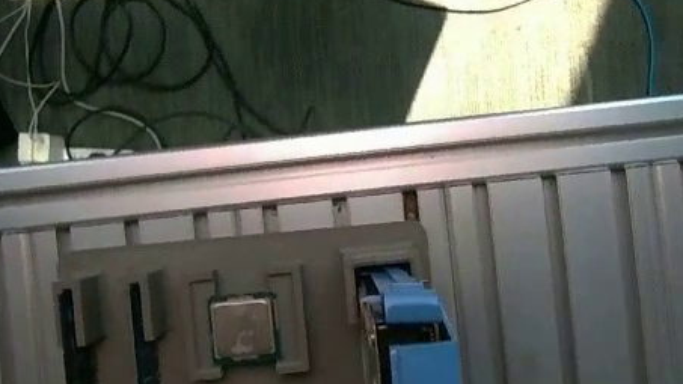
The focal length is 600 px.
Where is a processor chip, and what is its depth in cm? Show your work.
Position in the image: (241, 318)
Endpoints: (242, 295), (244, 361)
Apparent size = sqrt((244 - 242)^2 + (361 - 295)^2) = 66 px
Real size: about 3.6 cm
Distance = focal length * real size / apparent size = 600 * 3.6 / 66 = 32.7 cm
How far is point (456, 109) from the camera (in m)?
1.179
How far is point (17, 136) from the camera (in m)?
1.186
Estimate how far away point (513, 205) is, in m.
0.339
